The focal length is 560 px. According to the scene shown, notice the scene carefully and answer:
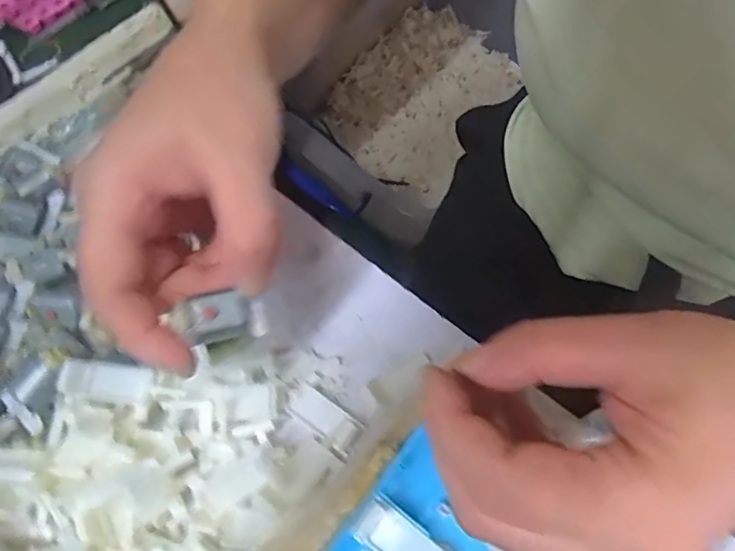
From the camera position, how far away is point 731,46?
18.6cm

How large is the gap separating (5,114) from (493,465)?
39.9 centimetres

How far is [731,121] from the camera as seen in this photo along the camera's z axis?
201 millimetres

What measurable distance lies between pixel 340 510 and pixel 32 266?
0.21 meters

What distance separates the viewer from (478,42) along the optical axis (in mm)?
1045

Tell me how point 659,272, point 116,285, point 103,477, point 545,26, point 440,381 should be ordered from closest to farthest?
point 440,381 → point 116,285 → point 545,26 → point 103,477 → point 659,272

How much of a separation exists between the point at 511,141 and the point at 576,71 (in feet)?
0.58

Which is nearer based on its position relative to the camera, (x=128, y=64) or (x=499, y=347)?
(x=499, y=347)

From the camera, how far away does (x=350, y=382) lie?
0.999ft

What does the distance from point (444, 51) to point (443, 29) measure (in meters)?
0.04

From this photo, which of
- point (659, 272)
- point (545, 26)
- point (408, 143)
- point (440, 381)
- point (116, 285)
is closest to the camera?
point (440, 381)

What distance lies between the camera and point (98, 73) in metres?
0.40

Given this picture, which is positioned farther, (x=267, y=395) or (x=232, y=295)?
(x=267, y=395)

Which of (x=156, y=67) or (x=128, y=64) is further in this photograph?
(x=128, y=64)

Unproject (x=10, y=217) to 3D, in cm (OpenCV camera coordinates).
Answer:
(-20.1, -3.3, 32.4)

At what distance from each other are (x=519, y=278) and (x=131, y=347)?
1.046 ft

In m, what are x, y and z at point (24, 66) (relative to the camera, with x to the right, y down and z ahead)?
(-0.253, -0.155, 0.419)

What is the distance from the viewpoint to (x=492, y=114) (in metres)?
0.52

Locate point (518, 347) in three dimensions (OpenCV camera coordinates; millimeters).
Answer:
(50, 23, 182)

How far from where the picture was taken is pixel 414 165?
954mm

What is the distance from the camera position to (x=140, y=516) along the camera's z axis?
0.876 ft

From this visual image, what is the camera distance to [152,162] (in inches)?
8.08

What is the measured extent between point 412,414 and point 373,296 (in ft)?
0.26
